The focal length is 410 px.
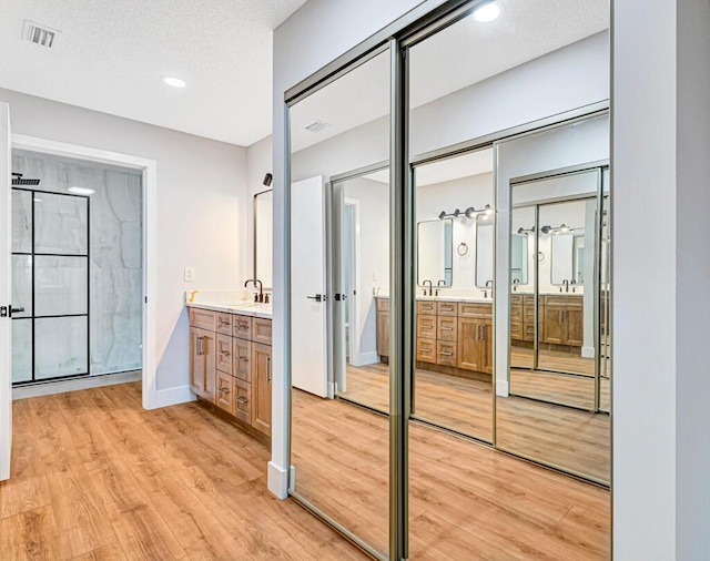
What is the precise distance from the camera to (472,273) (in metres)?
2.03

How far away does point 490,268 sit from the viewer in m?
2.01

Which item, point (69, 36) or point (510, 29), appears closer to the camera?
point (510, 29)

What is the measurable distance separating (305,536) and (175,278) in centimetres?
260

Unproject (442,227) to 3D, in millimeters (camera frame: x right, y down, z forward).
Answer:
(391, -237, 1856)

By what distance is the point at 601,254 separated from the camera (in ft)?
4.15

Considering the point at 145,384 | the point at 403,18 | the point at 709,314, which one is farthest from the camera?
the point at 145,384

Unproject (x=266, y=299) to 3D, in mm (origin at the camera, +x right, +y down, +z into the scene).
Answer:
(-812, 179, 3809)

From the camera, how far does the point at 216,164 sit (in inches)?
156

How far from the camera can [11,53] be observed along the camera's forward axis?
7.94ft

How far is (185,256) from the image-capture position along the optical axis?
3.75 meters

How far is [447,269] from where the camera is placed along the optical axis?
196cm

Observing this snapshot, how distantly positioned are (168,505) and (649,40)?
8.26ft

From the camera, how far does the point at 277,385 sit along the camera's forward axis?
2.16m

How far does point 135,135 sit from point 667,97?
12.1ft

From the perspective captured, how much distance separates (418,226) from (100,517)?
1981 mm

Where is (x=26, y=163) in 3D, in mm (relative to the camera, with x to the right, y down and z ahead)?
(-3225, -1147, 4055)

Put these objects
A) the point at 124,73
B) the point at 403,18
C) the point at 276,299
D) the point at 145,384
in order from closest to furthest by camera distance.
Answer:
the point at 403,18, the point at 276,299, the point at 124,73, the point at 145,384

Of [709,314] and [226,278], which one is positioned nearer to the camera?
[709,314]

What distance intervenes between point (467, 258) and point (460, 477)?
3.46 ft

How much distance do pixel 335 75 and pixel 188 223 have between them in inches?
95.3

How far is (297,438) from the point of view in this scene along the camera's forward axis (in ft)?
6.95
